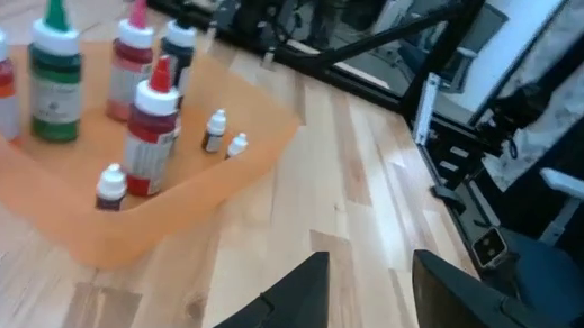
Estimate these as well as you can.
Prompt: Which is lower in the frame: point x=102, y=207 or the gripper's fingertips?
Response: The gripper's fingertips

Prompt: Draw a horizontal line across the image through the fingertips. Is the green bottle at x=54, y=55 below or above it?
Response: Above

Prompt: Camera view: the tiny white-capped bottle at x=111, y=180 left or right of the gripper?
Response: Left

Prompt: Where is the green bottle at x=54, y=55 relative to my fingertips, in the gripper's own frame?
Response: Left: 23.0 centimetres, up: 7.0 centimetres, forward: 20.0 centimetres

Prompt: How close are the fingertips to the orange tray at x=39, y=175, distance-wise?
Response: 23.9 centimetres

